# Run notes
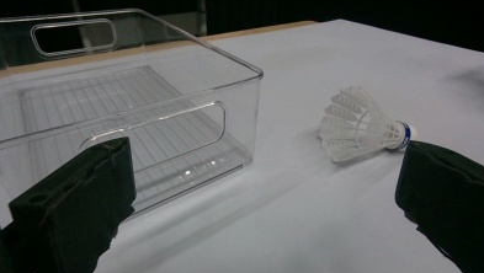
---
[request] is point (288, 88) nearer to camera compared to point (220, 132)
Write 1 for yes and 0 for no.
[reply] 0
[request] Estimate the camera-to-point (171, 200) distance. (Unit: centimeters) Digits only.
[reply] 18.9
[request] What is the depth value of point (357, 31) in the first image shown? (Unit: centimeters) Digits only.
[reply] 60.9
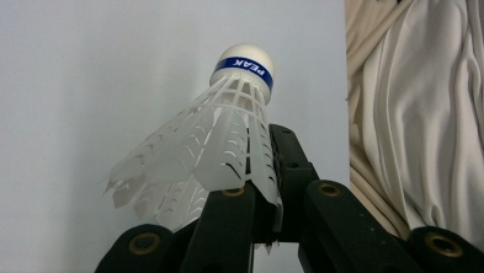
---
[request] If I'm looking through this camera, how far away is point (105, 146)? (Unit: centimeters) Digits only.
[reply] 22.5
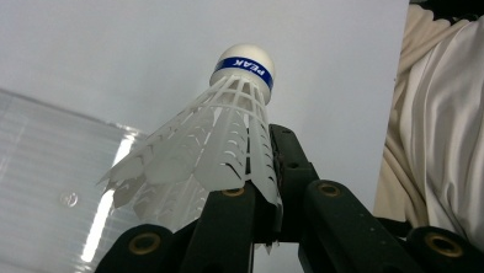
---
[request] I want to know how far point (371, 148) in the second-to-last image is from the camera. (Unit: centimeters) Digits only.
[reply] 29.0
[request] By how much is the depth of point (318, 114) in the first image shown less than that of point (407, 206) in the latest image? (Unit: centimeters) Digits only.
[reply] 5.2
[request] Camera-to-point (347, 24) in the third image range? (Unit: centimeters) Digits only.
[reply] 33.3
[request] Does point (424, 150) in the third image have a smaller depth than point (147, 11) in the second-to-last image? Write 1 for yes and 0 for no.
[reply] 0
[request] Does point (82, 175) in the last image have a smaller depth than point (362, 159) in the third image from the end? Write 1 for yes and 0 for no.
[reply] 0
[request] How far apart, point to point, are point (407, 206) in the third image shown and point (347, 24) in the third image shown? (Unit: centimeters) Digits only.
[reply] 24.8
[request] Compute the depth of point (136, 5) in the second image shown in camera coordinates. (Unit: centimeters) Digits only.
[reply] 24.7
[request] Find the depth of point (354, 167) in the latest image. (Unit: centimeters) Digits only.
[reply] 29.8
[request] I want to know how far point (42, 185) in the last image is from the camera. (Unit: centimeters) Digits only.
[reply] 26.8
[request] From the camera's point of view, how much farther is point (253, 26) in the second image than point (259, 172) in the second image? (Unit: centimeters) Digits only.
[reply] 17.1
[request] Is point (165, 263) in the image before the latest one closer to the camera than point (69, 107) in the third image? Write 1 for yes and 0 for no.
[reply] 1
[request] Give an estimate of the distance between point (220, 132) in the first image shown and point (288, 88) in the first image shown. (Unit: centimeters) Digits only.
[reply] 18.8
